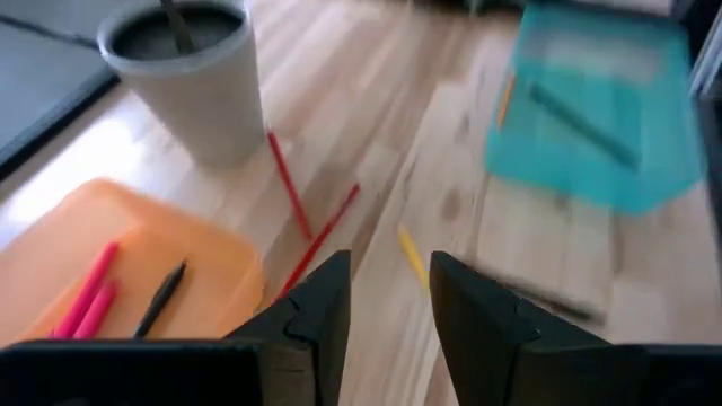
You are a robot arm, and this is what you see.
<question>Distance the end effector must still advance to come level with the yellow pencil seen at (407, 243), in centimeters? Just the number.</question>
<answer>22.6</answer>
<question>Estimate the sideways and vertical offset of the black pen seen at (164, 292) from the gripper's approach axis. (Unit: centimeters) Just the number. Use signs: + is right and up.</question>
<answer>-18.8, -12.7</answer>
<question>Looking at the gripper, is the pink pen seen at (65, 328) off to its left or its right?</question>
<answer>left</answer>
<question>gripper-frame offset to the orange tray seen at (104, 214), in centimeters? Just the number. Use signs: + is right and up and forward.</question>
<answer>-26.5, -7.4, 23.3</answer>
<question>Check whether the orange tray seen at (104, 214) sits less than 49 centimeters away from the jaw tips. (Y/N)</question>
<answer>Y</answer>
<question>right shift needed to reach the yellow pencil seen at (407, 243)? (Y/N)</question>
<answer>Y</answer>
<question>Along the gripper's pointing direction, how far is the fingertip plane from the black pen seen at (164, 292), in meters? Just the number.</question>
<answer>0.180</answer>
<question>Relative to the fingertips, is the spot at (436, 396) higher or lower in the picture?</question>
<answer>lower</answer>
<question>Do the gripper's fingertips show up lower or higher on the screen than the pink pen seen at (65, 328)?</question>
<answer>higher</answer>
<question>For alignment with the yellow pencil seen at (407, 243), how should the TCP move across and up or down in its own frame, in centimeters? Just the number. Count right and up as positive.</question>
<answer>3.2, -10.0</answer>
